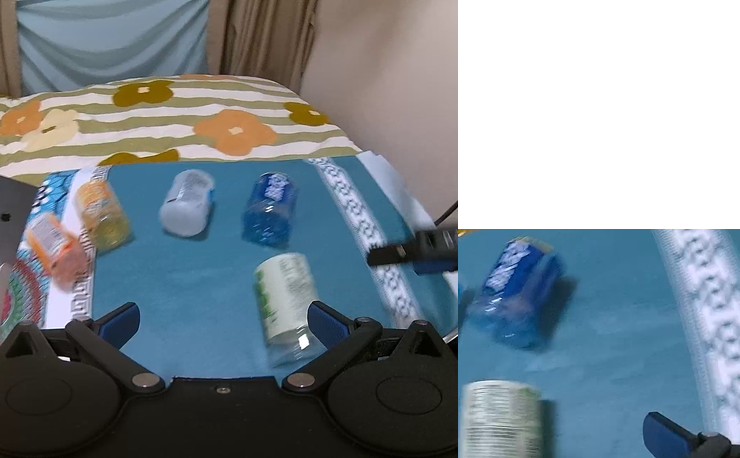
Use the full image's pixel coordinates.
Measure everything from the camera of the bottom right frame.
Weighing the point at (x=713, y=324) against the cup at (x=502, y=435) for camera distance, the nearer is the cup at (x=502, y=435).
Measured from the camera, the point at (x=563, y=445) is 0.249 m away.
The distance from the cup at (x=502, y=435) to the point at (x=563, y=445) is 0.063 m.
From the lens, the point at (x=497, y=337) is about 0.283 m away.
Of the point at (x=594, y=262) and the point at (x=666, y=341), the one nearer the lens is the point at (x=666, y=341).
